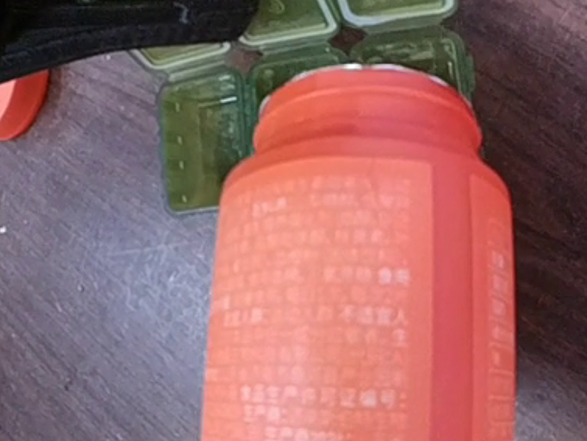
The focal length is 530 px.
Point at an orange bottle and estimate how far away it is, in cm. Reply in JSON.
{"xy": [360, 387], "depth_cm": 6.6}
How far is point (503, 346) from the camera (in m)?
0.076
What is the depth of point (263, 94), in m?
0.135
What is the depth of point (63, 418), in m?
0.205
